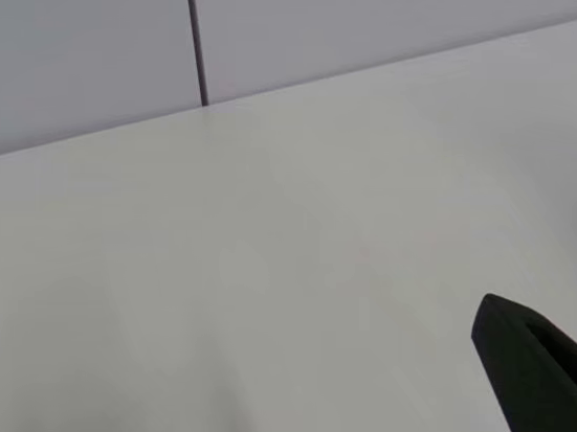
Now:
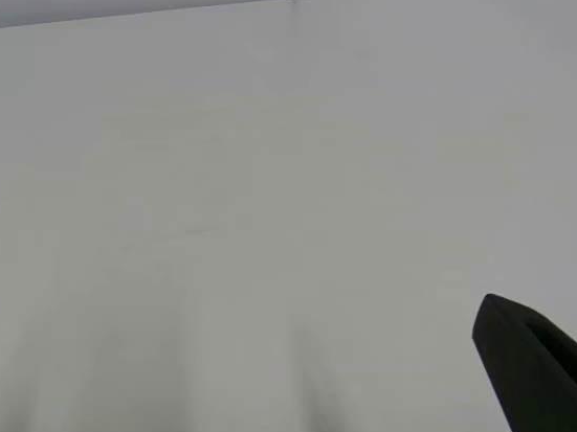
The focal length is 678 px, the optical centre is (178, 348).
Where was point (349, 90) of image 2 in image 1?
[271, 231]
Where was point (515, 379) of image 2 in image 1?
on the gripper
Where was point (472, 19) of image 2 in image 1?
[374, 121]
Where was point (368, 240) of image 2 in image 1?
[308, 426]
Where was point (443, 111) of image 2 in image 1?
[359, 251]
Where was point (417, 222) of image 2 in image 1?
[349, 399]
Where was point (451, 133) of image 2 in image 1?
[369, 279]
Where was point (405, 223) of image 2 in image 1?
[339, 401]
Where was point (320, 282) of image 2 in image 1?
out of view
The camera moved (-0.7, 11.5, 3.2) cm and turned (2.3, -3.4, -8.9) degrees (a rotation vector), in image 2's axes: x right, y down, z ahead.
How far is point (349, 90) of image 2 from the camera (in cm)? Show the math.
Match in image 1: (271, 231)
Lens distortion: small
Without the rotation = (271, 231) rotated by (-2.3, 3.4, 8.9) degrees = (327, 277)
Disparity in y = 277 - 90 = 187 px
Pixels from centre = 277 - 348 = -71 px
Depth = (focal length * move down - pixels from centre * move ahead) / disparity = (678 * 11.5 - (-71) * 3.2) / 187 = (7797 - (-227.2)) / 187 = 8024.2 / 187 = 42.9 cm
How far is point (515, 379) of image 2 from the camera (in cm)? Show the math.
Match in image 1: it moves with the camera, so can't triangulate
Depth by eye: about 10.9 cm
